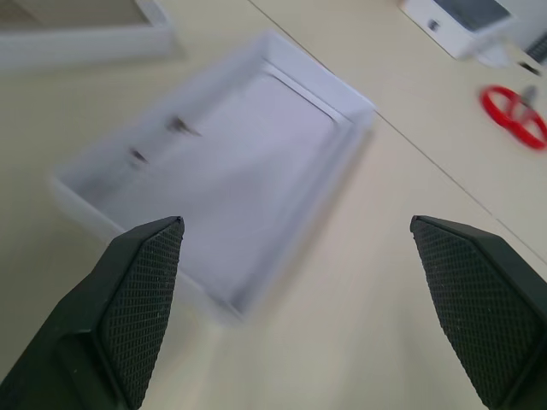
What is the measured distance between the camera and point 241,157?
217 millimetres

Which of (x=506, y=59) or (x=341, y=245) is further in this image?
(x=506, y=59)

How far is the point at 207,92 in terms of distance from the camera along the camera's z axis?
23.7cm

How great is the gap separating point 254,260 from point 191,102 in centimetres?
11.6

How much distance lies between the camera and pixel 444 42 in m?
0.422

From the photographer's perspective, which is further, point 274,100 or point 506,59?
point 506,59

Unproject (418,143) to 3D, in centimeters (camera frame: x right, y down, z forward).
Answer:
(13.5, -5.6, 30.4)

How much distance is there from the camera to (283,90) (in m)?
0.269

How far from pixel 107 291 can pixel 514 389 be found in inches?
3.06

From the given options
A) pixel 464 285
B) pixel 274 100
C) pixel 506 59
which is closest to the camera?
pixel 464 285

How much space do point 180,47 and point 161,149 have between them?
0.319ft

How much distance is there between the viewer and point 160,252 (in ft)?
0.275

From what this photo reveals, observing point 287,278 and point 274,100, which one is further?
point 274,100

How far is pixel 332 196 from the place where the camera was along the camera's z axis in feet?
0.759

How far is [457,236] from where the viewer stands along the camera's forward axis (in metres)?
0.079

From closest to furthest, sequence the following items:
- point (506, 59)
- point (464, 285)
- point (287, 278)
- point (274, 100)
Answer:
point (464, 285)
point (287, 278)
point (274, 100)
point (506, 59)

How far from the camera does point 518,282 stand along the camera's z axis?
6.3cm

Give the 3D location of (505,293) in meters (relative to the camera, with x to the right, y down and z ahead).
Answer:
(0.045, 0.017, 0.063)

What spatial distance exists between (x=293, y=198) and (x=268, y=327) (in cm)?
8.2

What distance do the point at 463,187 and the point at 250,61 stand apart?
0.213 meters

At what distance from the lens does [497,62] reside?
0.481m

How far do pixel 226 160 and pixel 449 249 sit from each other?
6.05 inches

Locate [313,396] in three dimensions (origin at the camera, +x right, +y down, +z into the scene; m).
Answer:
(0.021, 0.093, 0.161)
